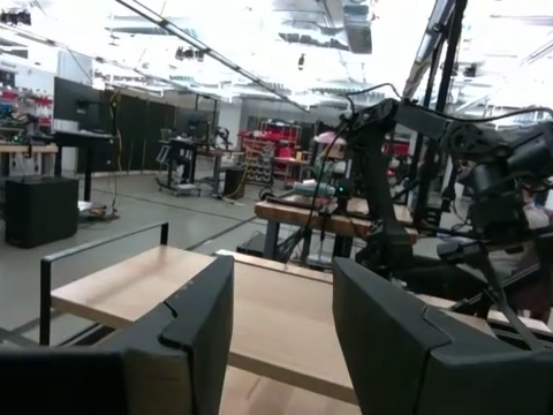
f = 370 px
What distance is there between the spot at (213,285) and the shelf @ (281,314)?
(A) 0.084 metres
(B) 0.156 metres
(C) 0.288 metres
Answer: (C) 0.288 metres
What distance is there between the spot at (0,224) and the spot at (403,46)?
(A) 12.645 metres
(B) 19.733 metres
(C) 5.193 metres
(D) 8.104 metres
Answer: (C) 5.193 metres
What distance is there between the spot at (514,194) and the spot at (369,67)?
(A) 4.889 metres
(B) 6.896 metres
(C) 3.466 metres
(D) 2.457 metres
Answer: (A) 4.889 metres
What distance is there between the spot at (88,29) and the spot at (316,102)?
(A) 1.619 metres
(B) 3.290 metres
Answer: (B) 3.290 metres
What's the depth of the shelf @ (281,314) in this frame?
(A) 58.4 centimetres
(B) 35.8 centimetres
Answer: (B) 35.8 centimetres
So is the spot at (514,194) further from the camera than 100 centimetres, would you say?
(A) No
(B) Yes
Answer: (A) No
